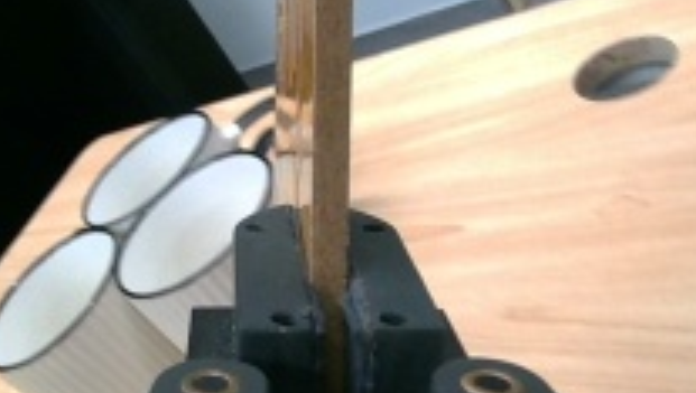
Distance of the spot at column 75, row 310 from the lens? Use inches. The spot at column 75, row 310 sits about 14.8in away.
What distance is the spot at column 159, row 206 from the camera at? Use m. Looks like 0.347m.
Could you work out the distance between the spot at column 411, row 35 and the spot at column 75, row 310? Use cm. I'd say 152.1cm.
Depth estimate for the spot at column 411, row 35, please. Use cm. I'd estimate 180.1cm.
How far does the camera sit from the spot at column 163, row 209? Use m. The spot at column 163, row 209 sits about 0.347m away.
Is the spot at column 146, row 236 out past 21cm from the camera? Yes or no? yes
